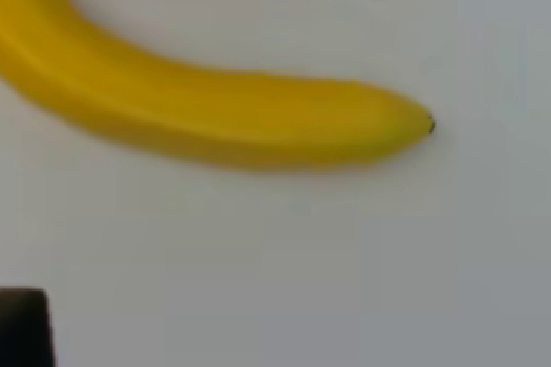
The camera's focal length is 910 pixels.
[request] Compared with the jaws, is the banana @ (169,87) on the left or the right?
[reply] Left
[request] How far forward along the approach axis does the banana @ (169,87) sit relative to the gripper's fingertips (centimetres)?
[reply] 20.9 cm
